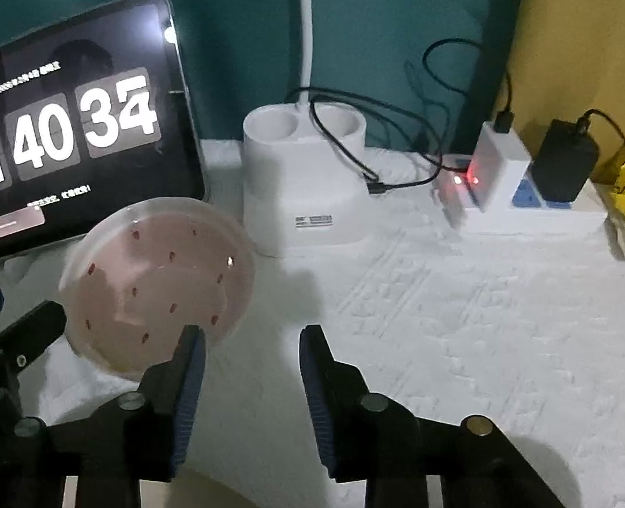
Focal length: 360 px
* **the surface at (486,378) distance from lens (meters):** 0.212
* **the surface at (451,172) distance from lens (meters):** 0.287
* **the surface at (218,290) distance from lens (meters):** 0.233
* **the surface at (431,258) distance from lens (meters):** 0.267
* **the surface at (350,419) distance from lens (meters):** 0.079
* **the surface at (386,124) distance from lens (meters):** 0.307
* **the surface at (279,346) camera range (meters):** 0.223
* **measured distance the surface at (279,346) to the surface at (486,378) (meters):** 0.144
